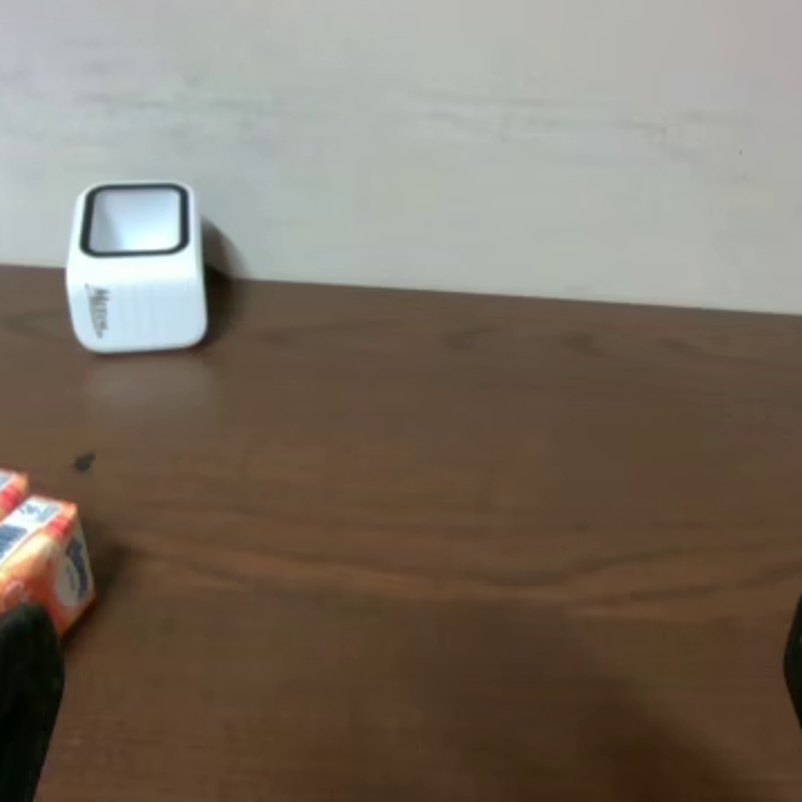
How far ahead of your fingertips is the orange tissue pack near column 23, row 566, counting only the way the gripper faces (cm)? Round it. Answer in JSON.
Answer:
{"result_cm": 14}
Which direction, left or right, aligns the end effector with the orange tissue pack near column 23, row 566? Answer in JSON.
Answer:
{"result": "left"}
